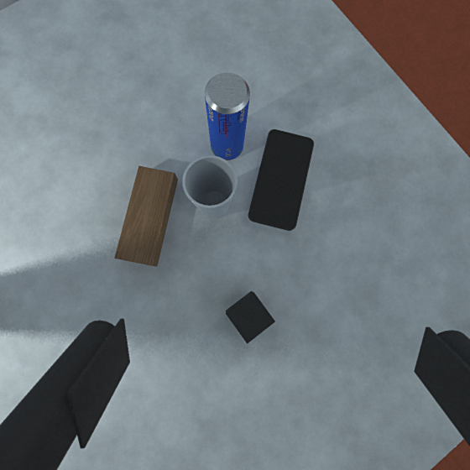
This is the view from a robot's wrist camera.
> Could you say whether the phone near (x=281, y=180) or the can near (x=227, y=113) is closer to the end effector tips?
the can
> Where does the cup near (x=210, y=185) sit relative to the end effector, in its frame, along all three axes (cm)? Round it.
6 cm left; 1 cm up; 33 cm forward
> How far is it, along the gripper's heading, from the fingertips to the cube near (x=249, y=316) (cm)? Round it.
23 cm
> How far to go forward till I'm level with the block near (x=147, y=216) (cm)? Round it.
30 cm
> You're trying to reach the block near (x=147, y=216). Move left or right?
left
> fingers -> the surface at (x=223, y=84): lateral, vertical, depth (cm)? Round it.
4 cm left; 13 cm up; 28 cm forward
